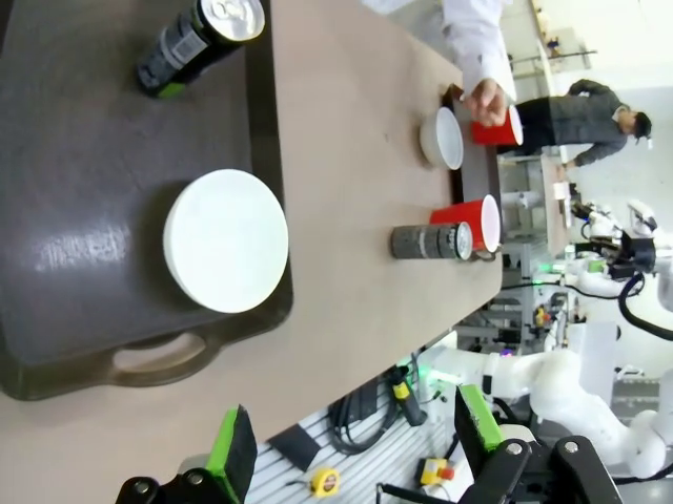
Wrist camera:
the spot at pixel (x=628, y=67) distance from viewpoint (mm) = 3201
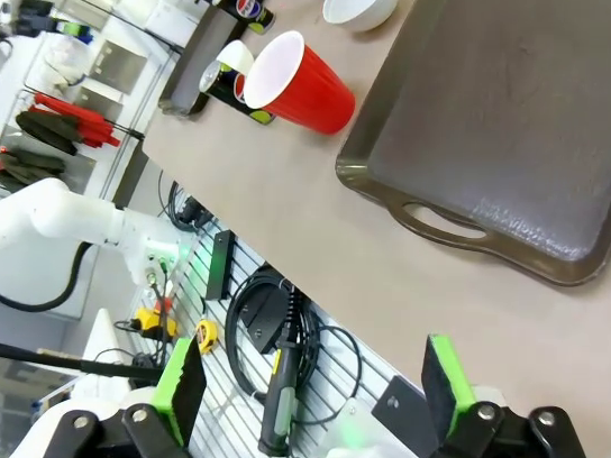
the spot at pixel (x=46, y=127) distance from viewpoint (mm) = 3201
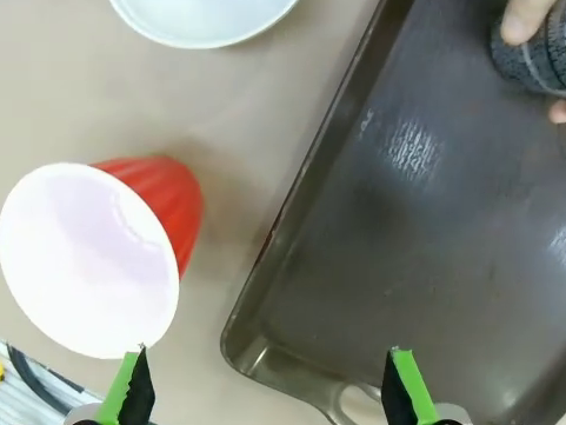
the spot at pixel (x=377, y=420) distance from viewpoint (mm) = 299
